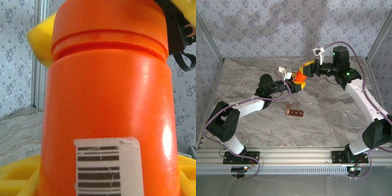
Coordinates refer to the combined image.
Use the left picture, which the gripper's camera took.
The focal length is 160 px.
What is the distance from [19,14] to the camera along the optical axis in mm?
591

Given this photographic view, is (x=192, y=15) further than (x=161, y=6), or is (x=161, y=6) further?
(x=161, y=6)

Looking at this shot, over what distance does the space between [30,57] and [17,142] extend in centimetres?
37.4

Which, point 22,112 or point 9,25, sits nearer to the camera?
point 9,25

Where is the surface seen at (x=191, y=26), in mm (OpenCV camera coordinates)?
(69, -53, 113)

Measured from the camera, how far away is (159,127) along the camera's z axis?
0.05 metres

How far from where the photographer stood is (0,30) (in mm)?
534

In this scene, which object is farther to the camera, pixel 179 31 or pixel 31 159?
pixel 179 31

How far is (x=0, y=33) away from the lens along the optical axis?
0.54 m

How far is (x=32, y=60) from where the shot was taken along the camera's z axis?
0.72m

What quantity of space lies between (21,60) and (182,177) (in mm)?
710

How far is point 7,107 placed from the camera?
2.114 ft

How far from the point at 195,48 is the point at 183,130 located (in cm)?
32.9

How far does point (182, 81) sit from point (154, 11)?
24.24 inches

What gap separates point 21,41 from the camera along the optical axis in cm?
62.9

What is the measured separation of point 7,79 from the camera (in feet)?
2.01

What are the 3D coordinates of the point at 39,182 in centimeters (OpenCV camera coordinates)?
(-2.1, 3.0, 5.8)
